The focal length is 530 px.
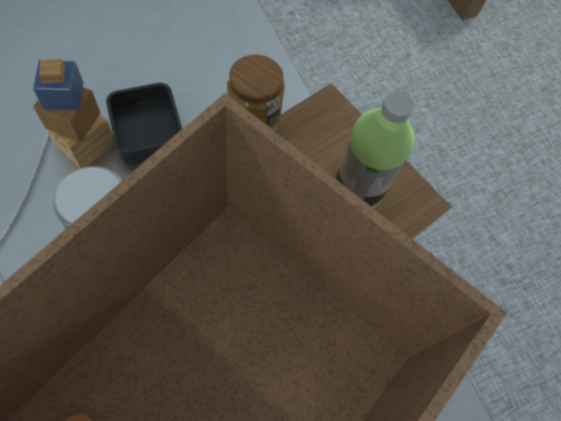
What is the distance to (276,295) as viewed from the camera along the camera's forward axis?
628 mm

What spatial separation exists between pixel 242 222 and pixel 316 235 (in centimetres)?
14.9

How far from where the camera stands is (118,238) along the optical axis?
1.564 feet

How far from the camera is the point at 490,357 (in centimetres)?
144.8

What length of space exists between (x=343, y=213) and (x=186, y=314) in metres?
0.247

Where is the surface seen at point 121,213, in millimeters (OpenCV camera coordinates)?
(-134, 3, 450)

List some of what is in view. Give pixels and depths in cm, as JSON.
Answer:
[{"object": "tray", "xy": [142, 120], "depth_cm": 71.3}, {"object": "block", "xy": [52, 71], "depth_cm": 55.3}, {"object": "bottle", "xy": [378, 148], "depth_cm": 56.0}]

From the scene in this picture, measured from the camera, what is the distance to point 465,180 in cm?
167.4

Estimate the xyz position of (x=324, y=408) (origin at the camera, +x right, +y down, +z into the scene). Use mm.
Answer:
(48, 216, 580)

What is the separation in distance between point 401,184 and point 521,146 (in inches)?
48.36

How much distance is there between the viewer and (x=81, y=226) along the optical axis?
0.415m

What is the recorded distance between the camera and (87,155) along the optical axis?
666mm

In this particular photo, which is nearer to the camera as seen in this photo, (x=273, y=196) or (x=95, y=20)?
(x=273, y=196)

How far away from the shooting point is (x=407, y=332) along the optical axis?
1.826ft

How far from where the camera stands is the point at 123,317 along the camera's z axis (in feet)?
1.977

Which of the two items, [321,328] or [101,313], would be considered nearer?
[101,313]

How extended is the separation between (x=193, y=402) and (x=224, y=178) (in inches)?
9.63

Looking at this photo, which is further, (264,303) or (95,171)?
(264,303)
